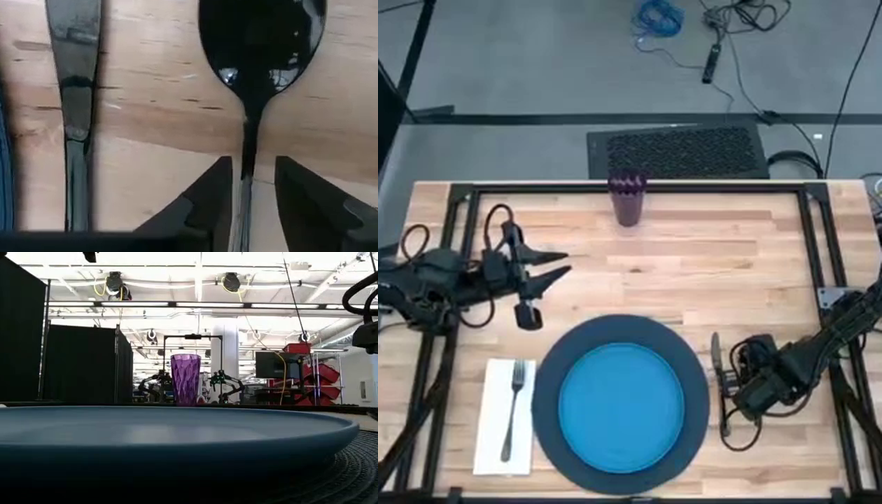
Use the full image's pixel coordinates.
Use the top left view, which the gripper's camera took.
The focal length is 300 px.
Please estimate how far the knife at (74, 49) lies ahead of the gripper tips along its pointing axis. about 1.8 cm
With depth held fixed, what translation aligns the gripper with the knife at (74, 49)? left by 6.6 cm, up by 3.9 cm
Tell me the horizontal and vertical moves to align the end effector with the spoon at (262, 10). right by 0.2 cm, up by 5.3 cm
What's the approach distance from the fingertips to the spoon at (262, 10)? about 0.8 cm
